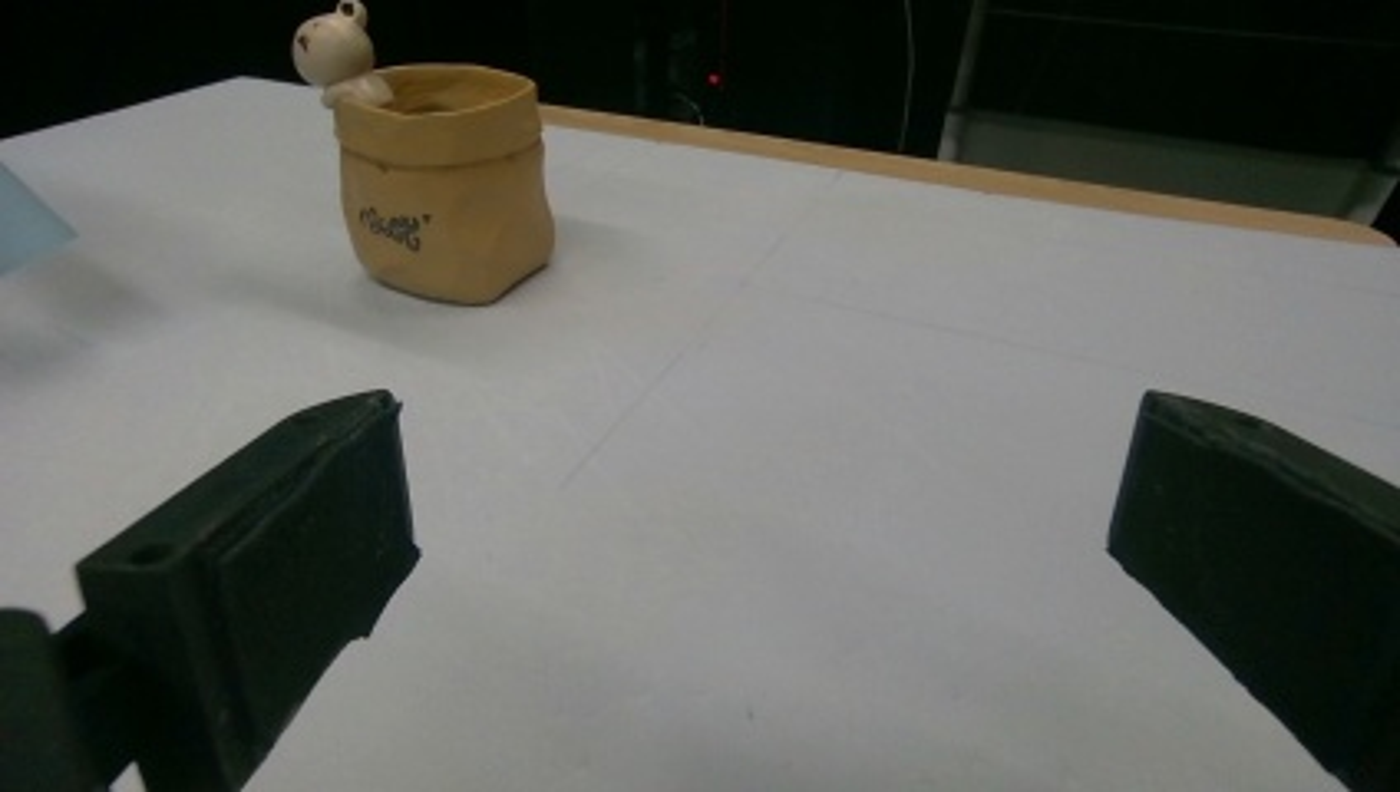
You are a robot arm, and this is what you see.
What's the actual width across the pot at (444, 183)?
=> From the image, the width of the pot at (444, 183) is estimated at 80 millimeters.
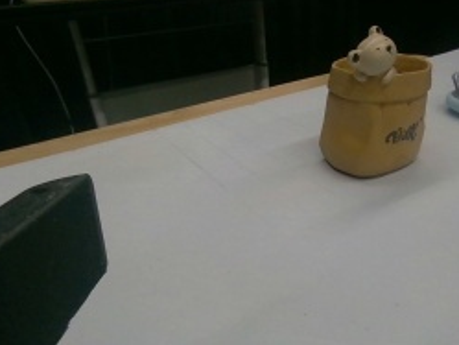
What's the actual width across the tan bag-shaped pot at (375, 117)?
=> From the image, the width of the tan bag-shaped pot at (375, 117) is estimated at 74 millimeters.
